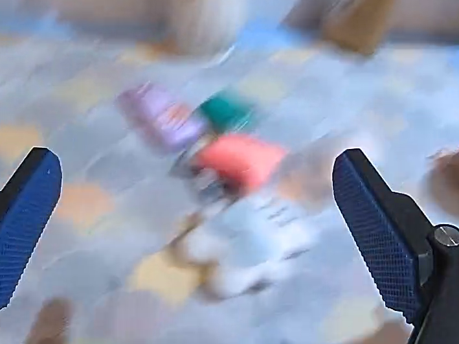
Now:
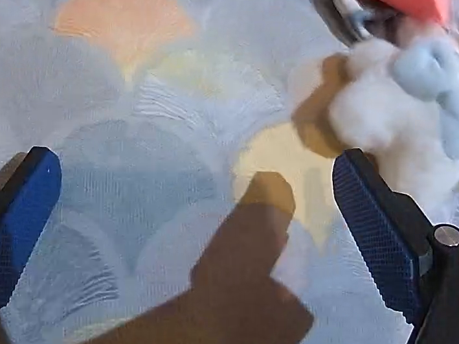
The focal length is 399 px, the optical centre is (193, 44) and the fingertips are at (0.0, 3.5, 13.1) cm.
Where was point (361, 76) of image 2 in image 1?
[200, 225]
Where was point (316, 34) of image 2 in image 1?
[184, 202]
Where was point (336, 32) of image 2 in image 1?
[194, 200]
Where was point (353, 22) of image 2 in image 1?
[203, 194]
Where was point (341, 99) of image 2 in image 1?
[184, 239]
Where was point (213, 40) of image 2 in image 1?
[124, 213]
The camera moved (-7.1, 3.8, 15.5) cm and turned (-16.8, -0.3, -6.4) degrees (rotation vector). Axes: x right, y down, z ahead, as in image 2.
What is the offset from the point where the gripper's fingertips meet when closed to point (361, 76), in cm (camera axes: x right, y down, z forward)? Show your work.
In image 1: (200, 225)
Lens distortion: too large to triangulate
Estimated depth ≈ 14.1 cm
Right of the camera ≈ 6.4 cm
Down from the camera ≈ 1.2 cm
From the fingertips = (right, down, depth) - fingertips = (6.4, 1.2, 14.1) - (0.0, 3.5, 13.1) = (6.4, -2.3, 1.0) cm
Is that point where the fingertips would close? no
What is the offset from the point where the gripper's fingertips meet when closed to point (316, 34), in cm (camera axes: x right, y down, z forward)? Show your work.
In image 1: (184, 202)
Lens distortion: small
With the camera's turn undone = (184, 202) rotated by (16.8, 0.3, 6.4) degrees = (177, 76)
Shift in x = 177 - 316 = -139 px
Pixels from centre = 177 - 193 = -16 px
Depth = (focal length × move right - pixels from centre × move ahead) / shift = (399 × (-7.1) - (-16) × 15.5) / (-139) = (-2832.9 - (-248)) / (-139) = -2584.9 / (-139) = 18.6 cm
Right of the camera ≈ 6.0 cm
Down from the camera ≈ -0.5 cm
From the fingertips = (right, down, depth) - fingertips = (6.0, -0.5, 18.6) - (0.0, 3.5, 13.1) = (6.0, -4.0, 5.5) cm
Is that point where the fingertips would close? no
